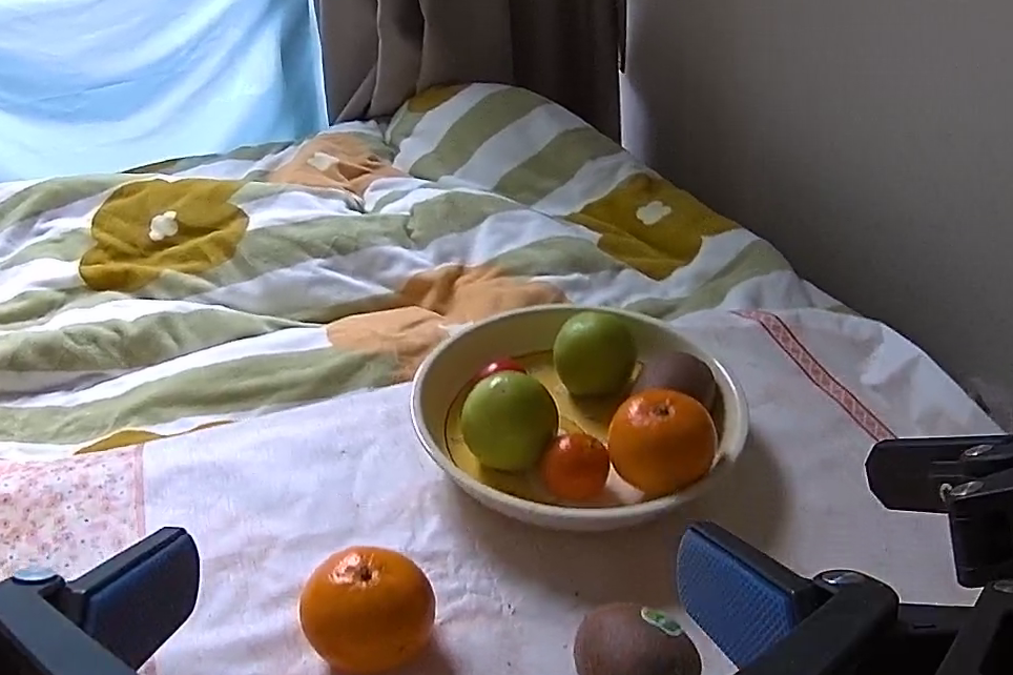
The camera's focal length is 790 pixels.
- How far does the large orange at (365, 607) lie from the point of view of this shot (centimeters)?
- I'd say 32.3 centimeters.
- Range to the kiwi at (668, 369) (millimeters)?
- That's 455 millimeters.
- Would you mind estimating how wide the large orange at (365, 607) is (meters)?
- Something like 0.060 meters.
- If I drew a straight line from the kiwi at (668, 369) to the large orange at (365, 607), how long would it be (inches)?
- Just about 9.3 inches.
